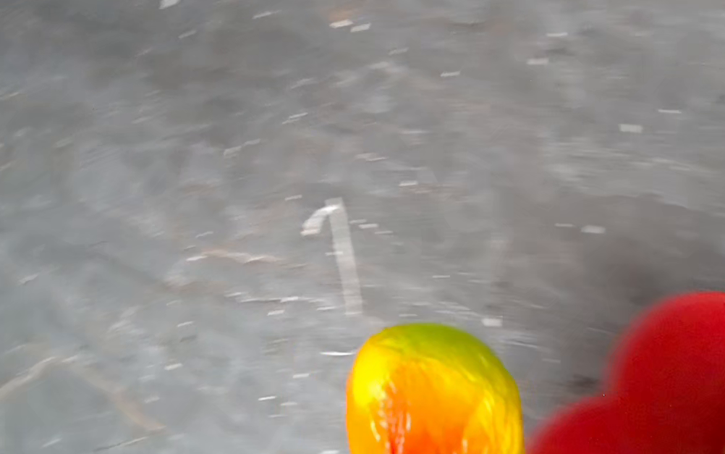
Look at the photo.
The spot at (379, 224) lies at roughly 29.1 cm from the camera.
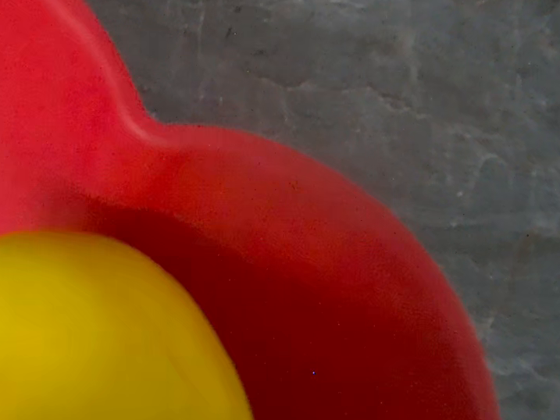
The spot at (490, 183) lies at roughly 14.8 cm from the camera.
